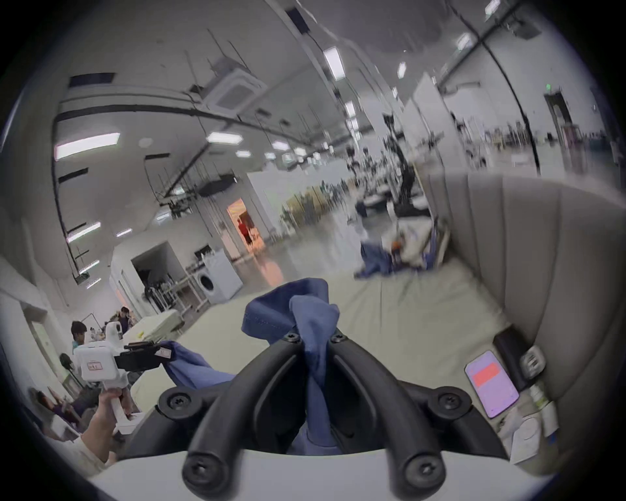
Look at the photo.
Give the depth of the spot at pixel (226, 275) relative to the camera. I need it in metres. -> 3.30
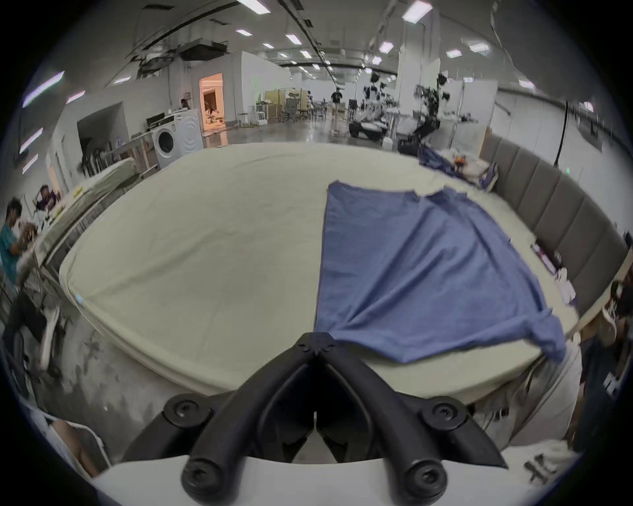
Give the depth of the spot at pixel (285, 182) relative to the camera. I need it in metres. -> 0.52
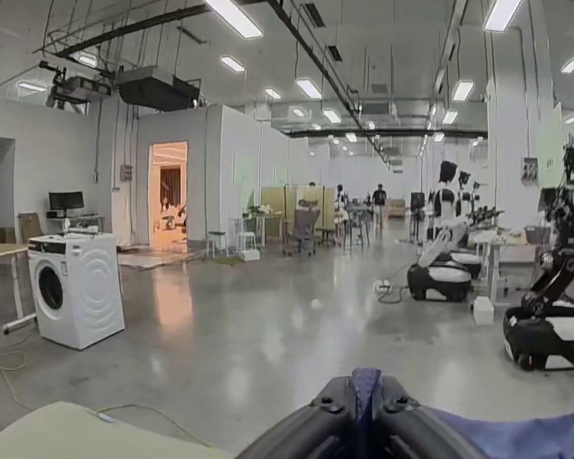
Give the depth of the spot at pixel (506, 418) relative to the camera. I need it in metres. -> 1.45
